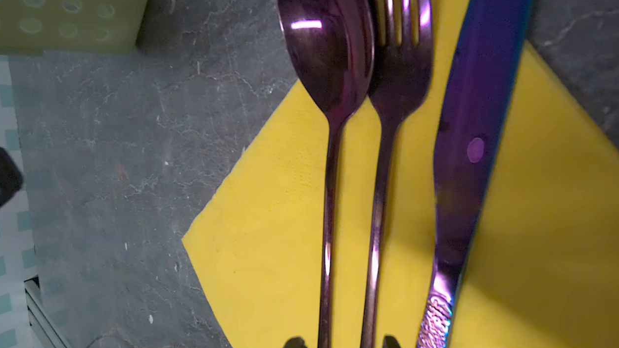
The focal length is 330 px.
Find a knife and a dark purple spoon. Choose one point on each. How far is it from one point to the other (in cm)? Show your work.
Knife: at (491, 40), depth ≈ 9.6 cm
Dark purple spoon: at (323, 3), depth ≈ 10.5 cm
Difference in the image plane ≈ 5.1 cm
Depth difference = 10.5 − 9.6 = 0.9 cm
Straight-line distance = √(difference in the image plane² + depth difference²) = √(5.1² + 0.9²) = 5.2 cm
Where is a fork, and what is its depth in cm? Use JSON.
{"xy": [402, 59], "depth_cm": 11.1}
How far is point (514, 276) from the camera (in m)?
0.10
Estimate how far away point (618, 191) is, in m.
0.09
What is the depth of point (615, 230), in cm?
8.7
